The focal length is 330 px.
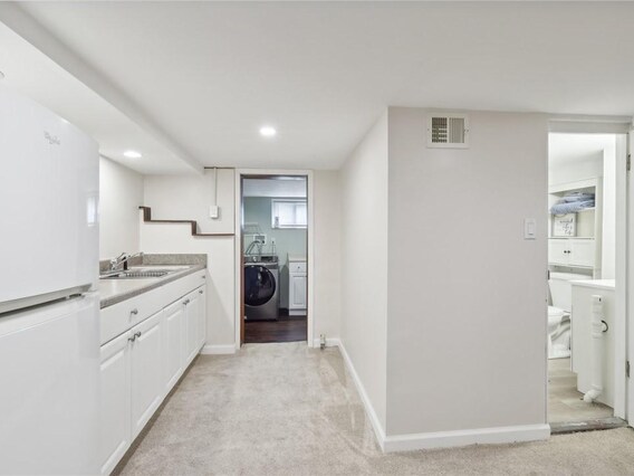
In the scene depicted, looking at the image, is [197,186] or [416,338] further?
[197,186]

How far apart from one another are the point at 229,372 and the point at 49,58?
2619mm

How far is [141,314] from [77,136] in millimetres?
1203

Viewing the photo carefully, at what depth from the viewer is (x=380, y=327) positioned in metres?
2.08

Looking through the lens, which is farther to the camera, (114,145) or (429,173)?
(114,145)

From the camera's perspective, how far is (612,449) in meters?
1.93

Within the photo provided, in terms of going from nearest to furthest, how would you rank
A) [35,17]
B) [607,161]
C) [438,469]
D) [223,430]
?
1. [35,17]
2. [438,469]
3. [223,430]
4. [607,161]

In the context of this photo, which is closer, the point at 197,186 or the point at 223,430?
the point at 223,430

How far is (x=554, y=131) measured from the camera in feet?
6.97

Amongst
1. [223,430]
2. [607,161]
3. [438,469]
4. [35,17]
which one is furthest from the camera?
[607,161]

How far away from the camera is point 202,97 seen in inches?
71.2

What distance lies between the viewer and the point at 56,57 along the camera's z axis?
51.1 inches

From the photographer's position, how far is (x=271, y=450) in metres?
1.92

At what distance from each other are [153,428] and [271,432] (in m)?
0.77

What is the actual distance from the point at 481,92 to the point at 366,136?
865mm

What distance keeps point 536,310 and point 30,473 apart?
7.92 ft

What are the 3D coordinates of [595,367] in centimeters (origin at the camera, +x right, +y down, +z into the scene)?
(209, 97, 246)

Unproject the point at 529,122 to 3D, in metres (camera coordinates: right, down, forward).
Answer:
(1.31, -0.71, 2.01)

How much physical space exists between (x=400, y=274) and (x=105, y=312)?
5.03ft

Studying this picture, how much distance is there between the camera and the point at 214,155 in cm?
313

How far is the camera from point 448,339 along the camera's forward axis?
77.9 inches

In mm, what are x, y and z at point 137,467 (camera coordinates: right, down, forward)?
(-962, 1232, 1781)

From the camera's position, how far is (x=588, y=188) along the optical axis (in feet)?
12.0
